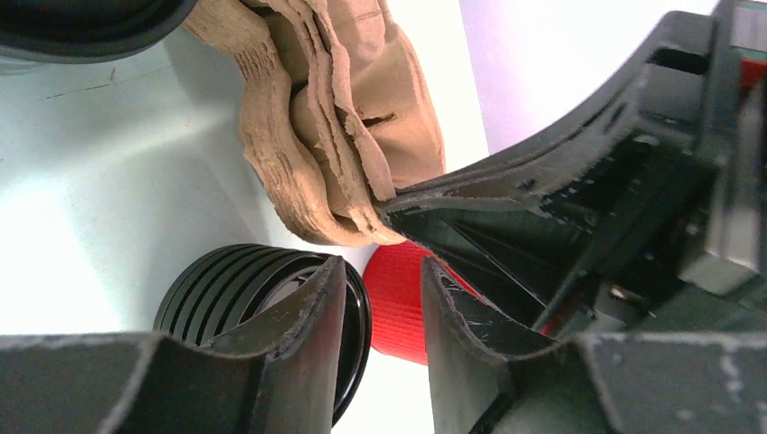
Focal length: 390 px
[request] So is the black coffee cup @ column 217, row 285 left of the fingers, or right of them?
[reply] left
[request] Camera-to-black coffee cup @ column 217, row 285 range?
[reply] approx. 0.167 m
